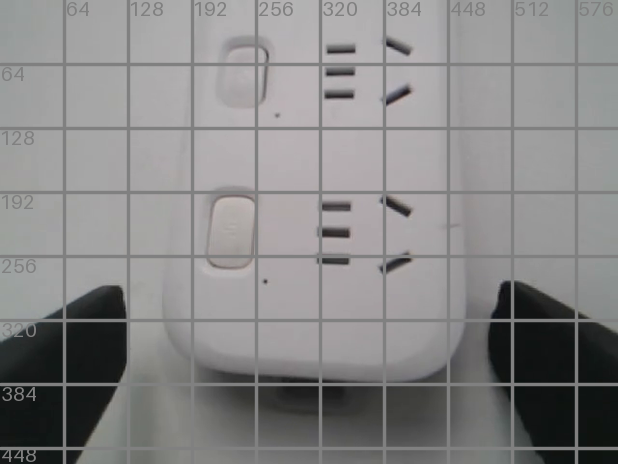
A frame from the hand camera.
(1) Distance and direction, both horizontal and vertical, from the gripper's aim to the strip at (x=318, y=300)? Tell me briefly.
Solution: I'd say 1 millimeter right and 14 millimeters up.
